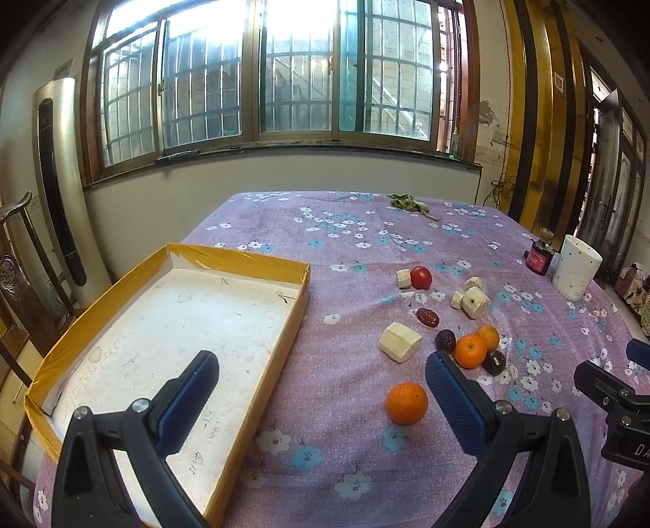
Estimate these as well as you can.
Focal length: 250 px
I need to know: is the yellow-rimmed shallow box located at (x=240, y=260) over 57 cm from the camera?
no
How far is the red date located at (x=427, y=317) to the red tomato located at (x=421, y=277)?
7.0 cm
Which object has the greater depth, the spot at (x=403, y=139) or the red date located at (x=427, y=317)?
the spot at (x=403, y=139)
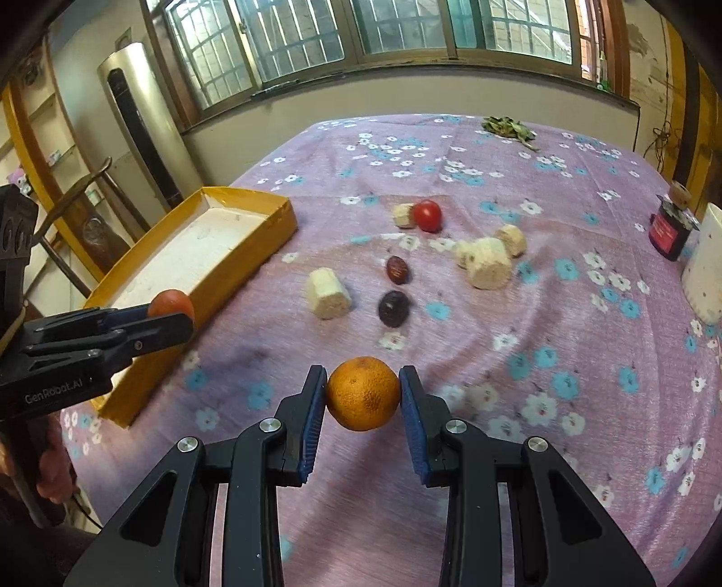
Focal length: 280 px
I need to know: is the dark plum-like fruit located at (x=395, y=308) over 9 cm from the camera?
yes
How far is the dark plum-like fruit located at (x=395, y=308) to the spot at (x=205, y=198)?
39.2 cm
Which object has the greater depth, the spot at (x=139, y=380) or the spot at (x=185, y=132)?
the spot at (x=185, y=132)
